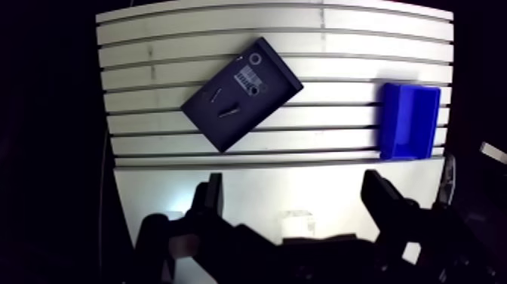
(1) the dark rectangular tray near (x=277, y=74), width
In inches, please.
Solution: 5.0 inches
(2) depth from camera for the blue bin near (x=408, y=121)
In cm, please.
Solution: 57.2 centimetres
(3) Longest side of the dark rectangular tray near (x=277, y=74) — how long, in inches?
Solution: 8.5 inches
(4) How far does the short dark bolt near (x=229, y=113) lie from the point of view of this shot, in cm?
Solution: 56.8 centimetres
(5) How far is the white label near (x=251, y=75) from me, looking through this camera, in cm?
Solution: 55.2 centimetres
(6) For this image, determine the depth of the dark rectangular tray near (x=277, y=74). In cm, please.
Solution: 55.1 centimetres
